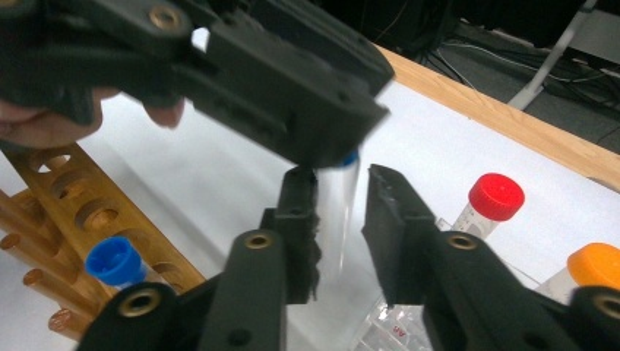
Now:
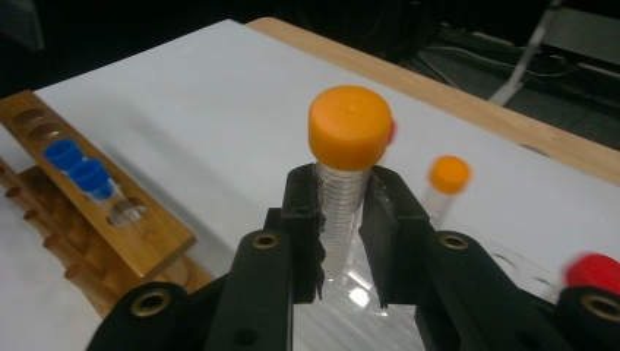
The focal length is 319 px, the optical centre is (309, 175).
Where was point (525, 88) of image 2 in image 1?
[545, 92]
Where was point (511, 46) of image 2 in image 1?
[531, 46]
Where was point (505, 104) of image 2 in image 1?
[524, 108]
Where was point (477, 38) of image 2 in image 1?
[496, 37]
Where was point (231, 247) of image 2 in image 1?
hidden
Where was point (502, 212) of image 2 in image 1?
hidden
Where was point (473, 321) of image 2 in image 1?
on the gripper
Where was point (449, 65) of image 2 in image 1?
[467, 63]
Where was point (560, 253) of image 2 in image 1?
out of view
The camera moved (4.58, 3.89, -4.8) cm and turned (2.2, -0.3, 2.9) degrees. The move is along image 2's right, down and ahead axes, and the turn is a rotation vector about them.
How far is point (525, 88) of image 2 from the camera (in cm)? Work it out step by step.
Match in image 1: (545, 92)
Lens distortion: small
With the camera's turn undone = (545, 92) rotated by (-2.2, 0.3, -2.9) degrees = (541, 93)
Shift in x = 541 - 525 = 16 px
Pixels from centre = 541 - 309 = 232 px
Depth = (focal length × move right - pixels from centre × move ahead) / shift = (319 × 4.58 - 232 × (-4.8)) / 16 = (1461.02 - (-1113.6)) / 16 = 2574.62 / 16 = 160.9 cm
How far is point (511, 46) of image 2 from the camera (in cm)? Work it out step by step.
Match in image 1: (531, 46)
Lens distortion: small
With the camera's turn undone = (531, 46) rotated by (-2.2, 0.3, -2.9) degrees = (524, 49)
Shift in x = 524 - 511 = 13 px
Pixels from centre = 524 - 309 = 215 px
Depth = (focal length × move right - pixels from centre × move ahead) / shift = (319 × 4.58 - 215 × (-4.8)) / 13 = (1461.02 - (-1032)) / 13 = 2493.02 / 13 = 191.8 cm
